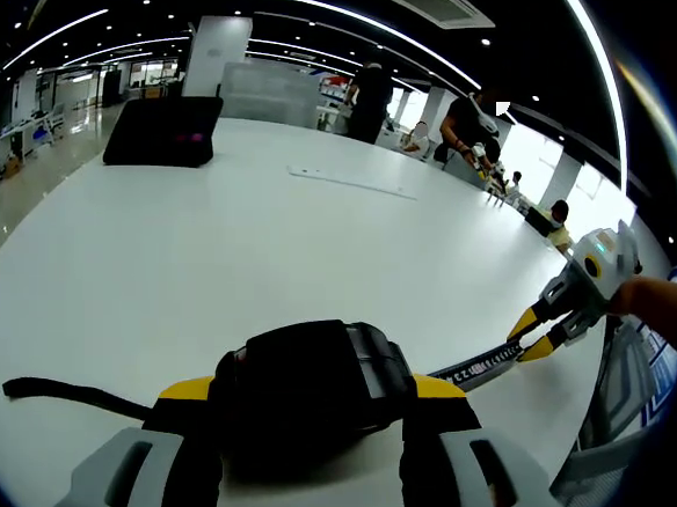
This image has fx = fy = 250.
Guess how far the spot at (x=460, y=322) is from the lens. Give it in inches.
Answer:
9.7 inches
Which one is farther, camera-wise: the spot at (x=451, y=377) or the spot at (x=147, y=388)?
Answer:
The spot at (x=451, y=377)
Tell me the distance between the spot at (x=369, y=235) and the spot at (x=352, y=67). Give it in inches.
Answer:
280.4 inches
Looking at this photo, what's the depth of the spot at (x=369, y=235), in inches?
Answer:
13.1 inches
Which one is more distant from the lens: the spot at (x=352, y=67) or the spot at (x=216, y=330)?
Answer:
The spot at (x=352, y=67)
